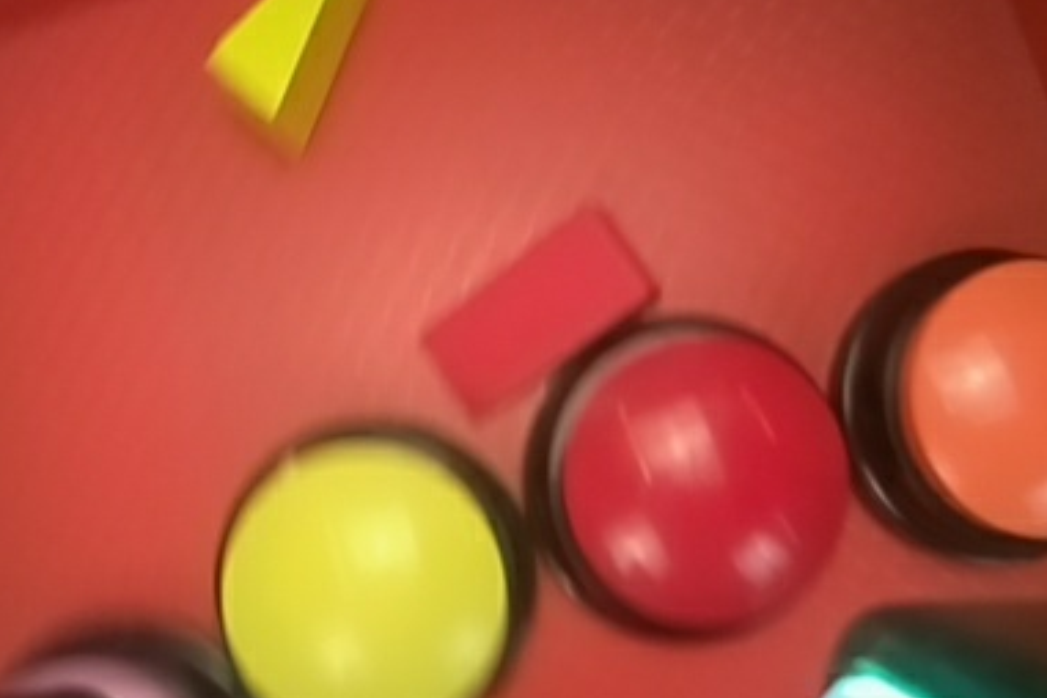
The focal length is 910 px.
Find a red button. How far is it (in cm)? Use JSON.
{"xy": [696, 471], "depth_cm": 22.4}
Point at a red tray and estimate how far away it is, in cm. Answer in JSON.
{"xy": [42, 300], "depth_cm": 26.3}
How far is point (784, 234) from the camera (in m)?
0.262
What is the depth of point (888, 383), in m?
0.233
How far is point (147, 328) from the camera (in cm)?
26.2
